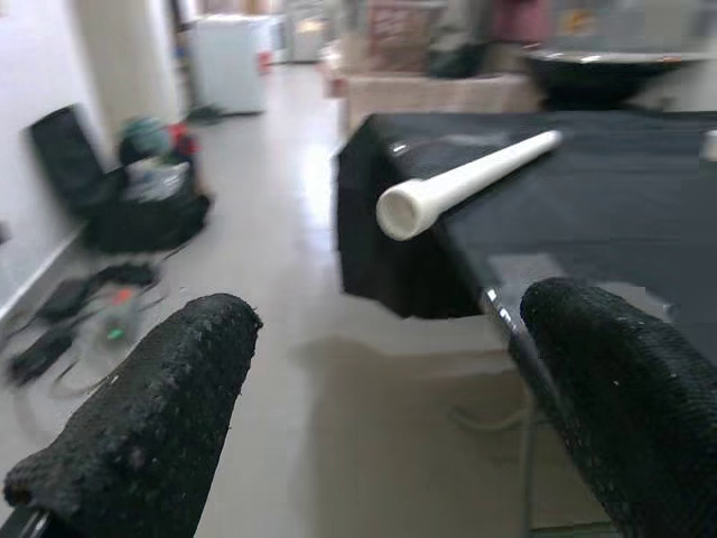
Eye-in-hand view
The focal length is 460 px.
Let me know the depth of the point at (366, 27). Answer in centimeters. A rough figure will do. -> roughly 124 cm
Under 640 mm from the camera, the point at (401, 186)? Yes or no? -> yes
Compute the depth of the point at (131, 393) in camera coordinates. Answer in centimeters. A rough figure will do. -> roughly 6 cm
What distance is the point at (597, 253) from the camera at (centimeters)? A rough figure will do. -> roughly 40 cm
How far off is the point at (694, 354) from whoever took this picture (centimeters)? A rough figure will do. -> roughly 7 cm
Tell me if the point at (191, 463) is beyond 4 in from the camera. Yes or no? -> no
